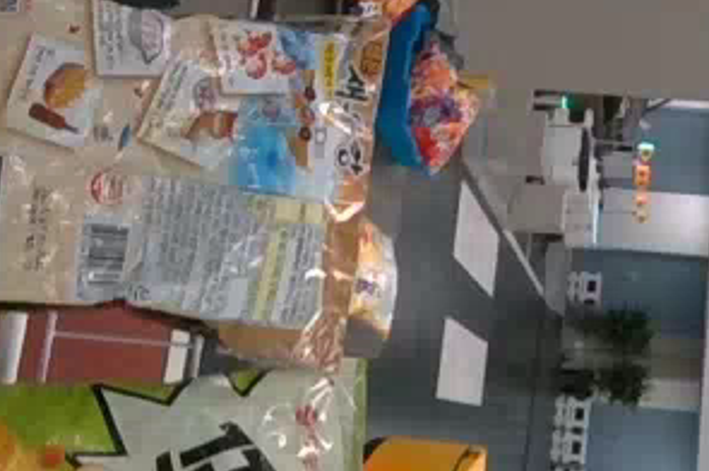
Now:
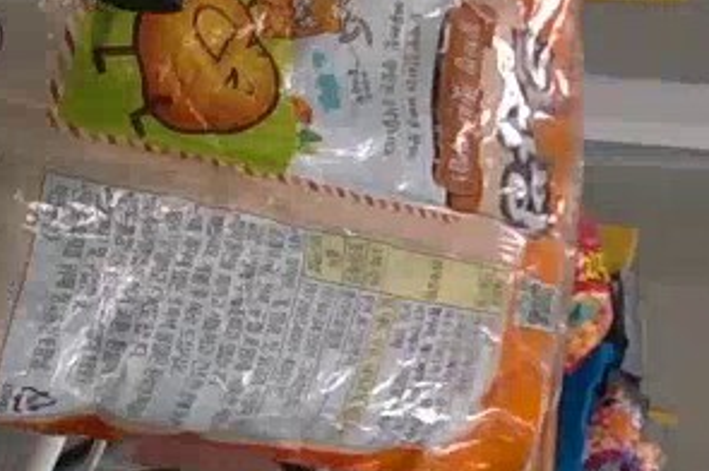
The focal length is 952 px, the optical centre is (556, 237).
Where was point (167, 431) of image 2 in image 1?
out of view
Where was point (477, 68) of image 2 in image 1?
out of view
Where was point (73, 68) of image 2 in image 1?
out of view
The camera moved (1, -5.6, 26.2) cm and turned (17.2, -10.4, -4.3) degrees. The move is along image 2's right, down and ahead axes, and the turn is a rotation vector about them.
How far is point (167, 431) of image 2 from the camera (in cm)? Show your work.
In image 1: out of view, so can't triangulate
Estimated depth ~ 21.2 cm
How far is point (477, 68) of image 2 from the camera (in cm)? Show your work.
In image 1: out of view, so can't triangulate
Estimated depth ~ 24.9 cm
